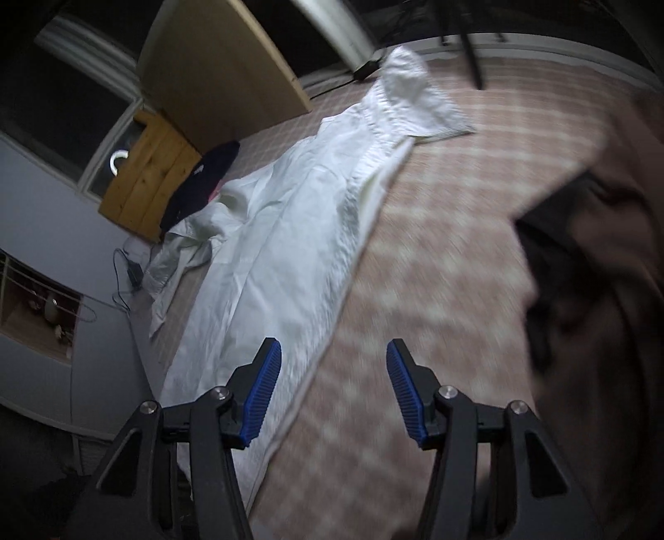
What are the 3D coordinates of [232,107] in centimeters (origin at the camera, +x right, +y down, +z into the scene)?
(-24.8, -41.3, 49.1)

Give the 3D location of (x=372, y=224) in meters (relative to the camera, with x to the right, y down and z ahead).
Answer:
(0.035, -0.048, 0.231)

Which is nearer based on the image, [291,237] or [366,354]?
[366,354]

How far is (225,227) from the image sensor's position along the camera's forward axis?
0.341 m

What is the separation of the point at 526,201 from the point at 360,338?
0.180m

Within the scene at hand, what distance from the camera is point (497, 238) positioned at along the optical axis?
16.6cm

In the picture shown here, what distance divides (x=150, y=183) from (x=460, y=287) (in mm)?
952

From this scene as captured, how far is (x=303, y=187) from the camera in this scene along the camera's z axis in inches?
10.45

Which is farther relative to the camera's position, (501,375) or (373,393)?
(373,393)

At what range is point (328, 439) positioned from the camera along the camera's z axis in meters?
0.181

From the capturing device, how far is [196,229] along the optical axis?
402mm

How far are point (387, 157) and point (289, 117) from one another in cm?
33.1

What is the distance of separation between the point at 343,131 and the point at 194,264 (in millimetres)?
347

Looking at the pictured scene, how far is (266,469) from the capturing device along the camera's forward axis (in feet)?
0.652

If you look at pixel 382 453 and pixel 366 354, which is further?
pixel 366 354

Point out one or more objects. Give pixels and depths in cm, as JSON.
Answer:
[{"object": "white shirt", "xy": [299, 232], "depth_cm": 25.5}, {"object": "wooden panel", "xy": [216, 70], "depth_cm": 38.7}, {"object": "blanket", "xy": [435, 249], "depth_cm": 19.3}]

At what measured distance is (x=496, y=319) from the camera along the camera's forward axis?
0.148 meters

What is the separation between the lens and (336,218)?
0.251m
